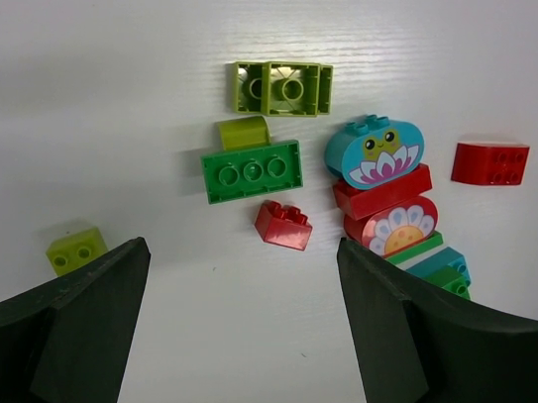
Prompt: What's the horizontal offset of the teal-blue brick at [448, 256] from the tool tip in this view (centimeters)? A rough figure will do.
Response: right 17 centimeters

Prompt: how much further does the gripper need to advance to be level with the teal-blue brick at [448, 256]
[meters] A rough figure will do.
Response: 0.09 meters

